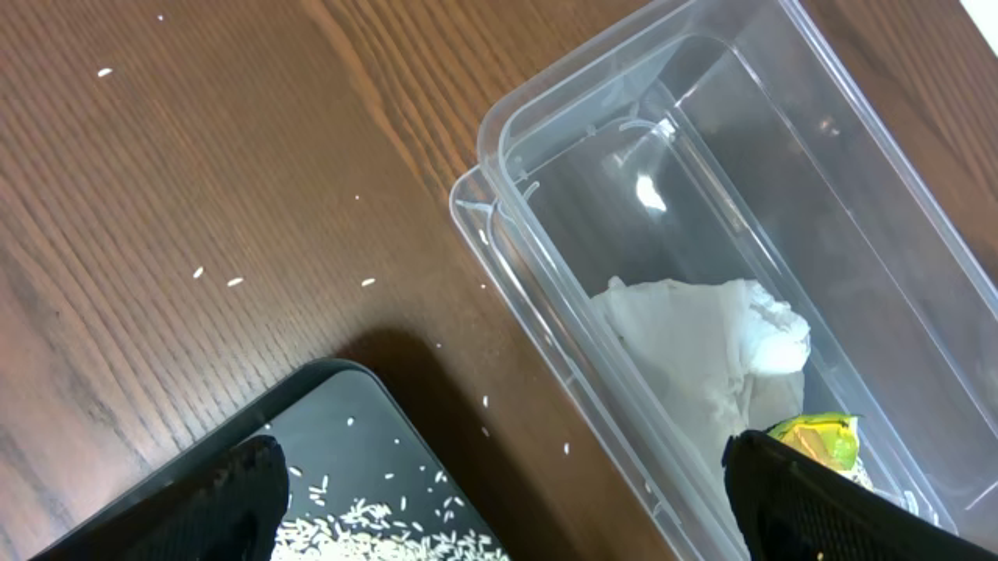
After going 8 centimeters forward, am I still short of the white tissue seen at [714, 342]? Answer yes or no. yes
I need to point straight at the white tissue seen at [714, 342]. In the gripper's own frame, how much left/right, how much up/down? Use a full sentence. To line the gripper up with the white tissue seen at [714, 342] in its own frame, it should move 0.107 meters right and 0.066 meters down.
